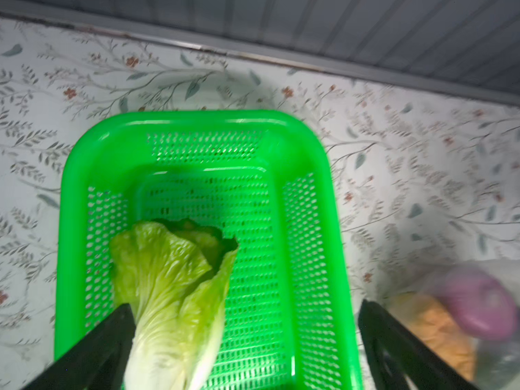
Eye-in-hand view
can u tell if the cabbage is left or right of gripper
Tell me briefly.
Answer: I'm going with left.
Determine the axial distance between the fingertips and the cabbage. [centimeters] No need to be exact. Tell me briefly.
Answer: That'd be 9 cm.
